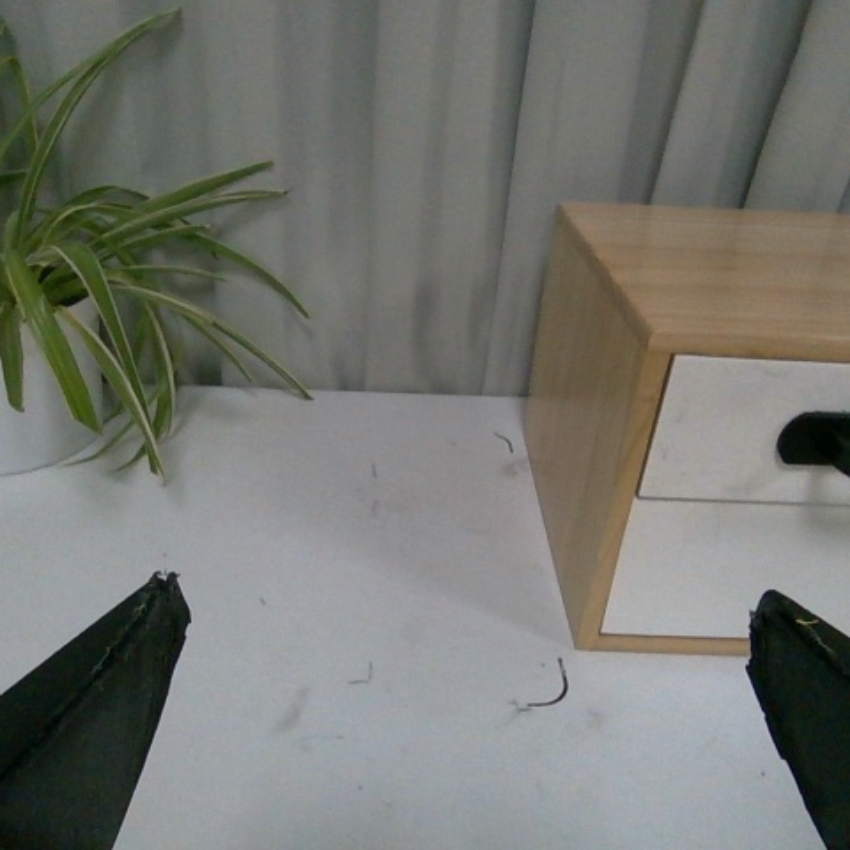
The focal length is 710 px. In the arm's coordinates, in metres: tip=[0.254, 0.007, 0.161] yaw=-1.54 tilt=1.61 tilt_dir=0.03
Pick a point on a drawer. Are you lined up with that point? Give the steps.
Drawer: pixel (725, 408)
Spot straight below the gripper: below the image
Offset right in the image ≈ 0.154 m
Offset up in the image ≈ 0.222 m
Image right, in the arm's axes = (cos(yaw), sin(yaw)) = (cos(-1.54), sin(-1.54)) = (0.031, -1.000)
Image up, in the arm's axes = (-sin(yaw), cos(yaw)) = (1.000, 0.031)
Move = offset right × image right + offset up × image up = 0.154 × (0.031, -1.000) + 0.222 × (1.000, 0.031) = (0.227, -0.147) m
Goal = tip + move = (0.254, 0.007) + (0.227, -0.147) = (0.481, -0.140) m
Distance to move = √(0.227² + (-0.147)²) = 0.270 m
Lined up (within 0.02 m)? 0.270 ≥ 0.02, so no
